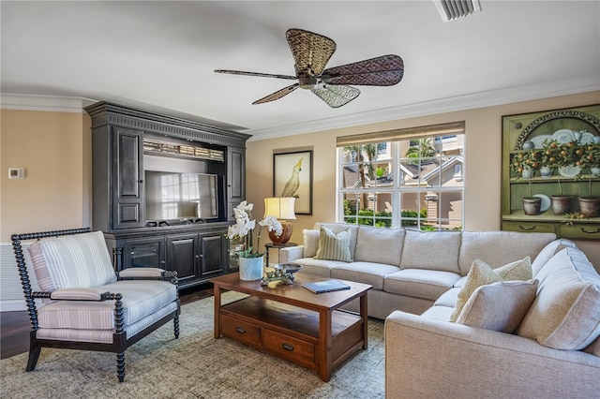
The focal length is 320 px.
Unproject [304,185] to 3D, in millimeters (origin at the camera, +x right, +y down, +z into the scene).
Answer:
(65, -211, 5043)

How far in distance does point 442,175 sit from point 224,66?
2832 mm

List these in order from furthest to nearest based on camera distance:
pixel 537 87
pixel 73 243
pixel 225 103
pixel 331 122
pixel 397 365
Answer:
pixel 331 122
pixel 225 103
pixel 537 87
pixel 73 243
pixel 397 365

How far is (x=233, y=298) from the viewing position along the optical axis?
4000mm

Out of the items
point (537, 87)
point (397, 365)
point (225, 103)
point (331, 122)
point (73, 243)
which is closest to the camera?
point (397, 365)

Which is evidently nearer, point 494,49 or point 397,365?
point 397,365

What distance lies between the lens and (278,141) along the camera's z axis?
536 centimetres

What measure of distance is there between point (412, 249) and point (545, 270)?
166 cm

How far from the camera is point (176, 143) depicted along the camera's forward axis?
4.55 meters

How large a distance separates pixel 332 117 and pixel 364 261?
6.75ft

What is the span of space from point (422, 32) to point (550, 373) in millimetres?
2075

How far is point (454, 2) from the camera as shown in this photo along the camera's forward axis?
1.77 m

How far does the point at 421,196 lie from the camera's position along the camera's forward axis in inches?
165

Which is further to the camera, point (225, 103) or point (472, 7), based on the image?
point (225, 103)

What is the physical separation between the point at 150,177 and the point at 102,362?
2.38 metres

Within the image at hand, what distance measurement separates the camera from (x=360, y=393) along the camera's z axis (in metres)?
2.07

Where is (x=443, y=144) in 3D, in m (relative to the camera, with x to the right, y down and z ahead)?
(1.77, -0.67, 3.99)

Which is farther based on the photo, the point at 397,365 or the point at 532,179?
the point at 532,179

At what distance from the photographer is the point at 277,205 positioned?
179 inches

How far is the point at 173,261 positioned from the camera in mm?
4152

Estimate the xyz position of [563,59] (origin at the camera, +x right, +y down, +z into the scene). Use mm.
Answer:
(2161, -1148, 2660)

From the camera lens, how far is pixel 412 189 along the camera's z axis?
166 inches

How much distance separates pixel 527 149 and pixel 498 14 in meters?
1.86
